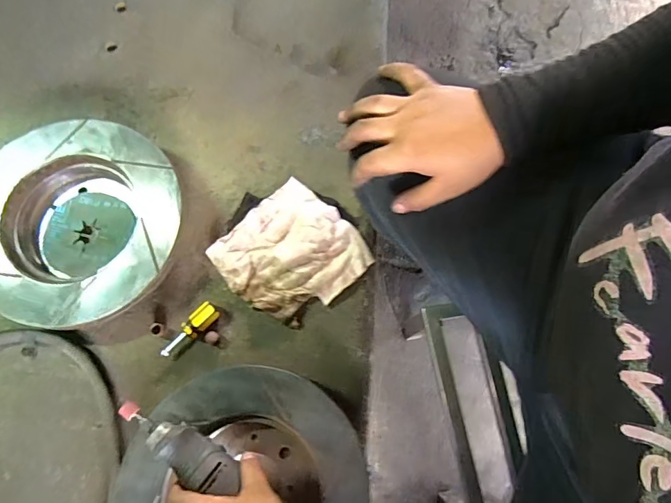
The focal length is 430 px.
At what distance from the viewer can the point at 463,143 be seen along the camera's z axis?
12.98 inches

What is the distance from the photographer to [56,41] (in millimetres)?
649

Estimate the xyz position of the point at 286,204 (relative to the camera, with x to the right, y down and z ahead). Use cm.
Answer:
(-6.3, -6.1, 56.7)

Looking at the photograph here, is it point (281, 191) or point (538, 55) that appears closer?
point (281, 191)

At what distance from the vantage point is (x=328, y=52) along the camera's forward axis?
63.0 centimetres

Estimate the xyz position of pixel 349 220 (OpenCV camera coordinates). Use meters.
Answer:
(0.019, -0.040, 0.567)

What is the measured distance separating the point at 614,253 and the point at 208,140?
1.692 feet

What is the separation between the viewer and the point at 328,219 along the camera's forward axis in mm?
546

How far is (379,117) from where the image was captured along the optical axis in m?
0.360

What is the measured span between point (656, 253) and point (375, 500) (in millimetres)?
639

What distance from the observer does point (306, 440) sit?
18.23 inches

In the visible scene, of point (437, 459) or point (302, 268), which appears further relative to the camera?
point (437, 459)

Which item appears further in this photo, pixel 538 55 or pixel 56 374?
pixel 538 55

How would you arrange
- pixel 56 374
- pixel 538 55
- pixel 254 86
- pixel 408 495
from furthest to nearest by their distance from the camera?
1. pixel 538 55
2. pixel 408 495
3. pixel 254 86
4. pixel 56 374

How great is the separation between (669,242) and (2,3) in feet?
2.897

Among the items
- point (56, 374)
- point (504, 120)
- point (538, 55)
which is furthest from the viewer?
point (538, 55)

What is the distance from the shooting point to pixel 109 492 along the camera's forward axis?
0.482m

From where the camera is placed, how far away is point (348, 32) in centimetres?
64.0

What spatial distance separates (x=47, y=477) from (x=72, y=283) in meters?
0.216

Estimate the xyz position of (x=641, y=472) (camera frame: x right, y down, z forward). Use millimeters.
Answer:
(148, 107, 203)

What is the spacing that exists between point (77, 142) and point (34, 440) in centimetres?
35.4

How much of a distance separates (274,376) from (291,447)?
0.089 m

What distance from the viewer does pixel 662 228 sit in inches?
7.81
